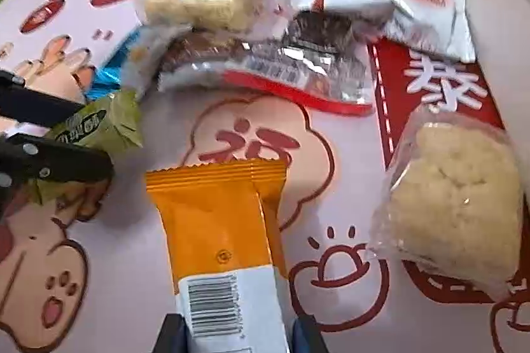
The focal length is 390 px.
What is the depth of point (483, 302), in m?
0.143
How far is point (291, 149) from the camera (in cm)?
19.6
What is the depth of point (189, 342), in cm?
10.7
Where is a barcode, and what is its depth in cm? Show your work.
Position in the image: (214, 310)
Edges: (210, 277), (217, 336)
Span in pixels = √((217 − 210)² + (336 − 277)²) = 59 px
Real span ≈ 1.7 cm
Depth = focal length × real span ÷ span in pixels = 390 × 1.7 ÷ 59 = 11.2 cm
